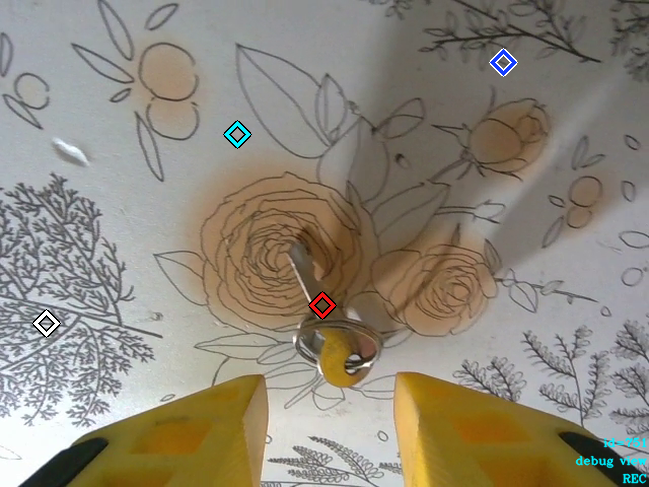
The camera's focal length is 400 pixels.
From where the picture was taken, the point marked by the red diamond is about 9 centimetres away.
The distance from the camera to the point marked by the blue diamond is 8 centimetres.
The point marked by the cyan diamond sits 8 centimetres from the camera.
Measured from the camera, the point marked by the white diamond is 9 centimetres away.
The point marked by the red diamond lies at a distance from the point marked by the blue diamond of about 7 centimetres.
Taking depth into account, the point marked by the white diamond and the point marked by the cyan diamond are 6 centimetres apart.
